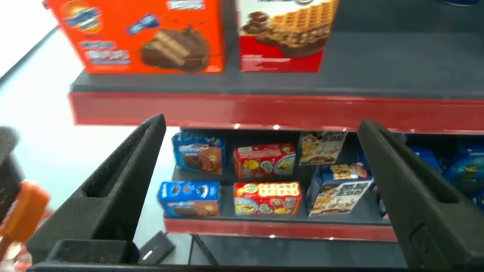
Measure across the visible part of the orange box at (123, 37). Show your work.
Physical span ≈ 16.9 cm
Edge pixels: (67, 37), (221, 37)
Span in pixels = 221 - 67 = 154 px
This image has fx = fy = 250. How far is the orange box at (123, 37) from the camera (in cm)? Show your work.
Distance = focal length × physical span / span in pixels = 250 × 16.9 / 154 = 27.4 cm
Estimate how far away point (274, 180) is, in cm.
62.9
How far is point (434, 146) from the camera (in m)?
0.586
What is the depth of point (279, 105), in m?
0.282
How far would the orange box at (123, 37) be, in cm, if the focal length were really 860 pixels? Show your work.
Distance = focal length × physical span / span in pixels = 860 × 16.9 / 154 = 94.4 cm
